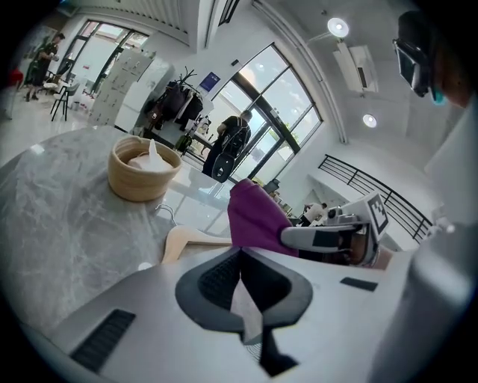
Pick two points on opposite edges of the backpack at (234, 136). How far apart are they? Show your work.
Actual size ≈ 34.8 cm
Endpoints: (226, 131), (245, 145)
Size in pixels = sqrt((245 - 226)^2 + (145 - 131)^2) = 24 px
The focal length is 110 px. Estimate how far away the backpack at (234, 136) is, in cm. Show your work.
Distance from the camera = focal length * actual size / size in pixels = 110 * 34.8 / 24 = 159.5 cm
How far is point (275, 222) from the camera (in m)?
0.150
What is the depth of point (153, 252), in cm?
16.4
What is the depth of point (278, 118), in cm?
323.7
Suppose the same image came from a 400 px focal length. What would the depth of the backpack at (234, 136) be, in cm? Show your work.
Distance from the camera = focal length * actual size / size in pixels = 400 * 34.8 / 24 = 580.0 cm
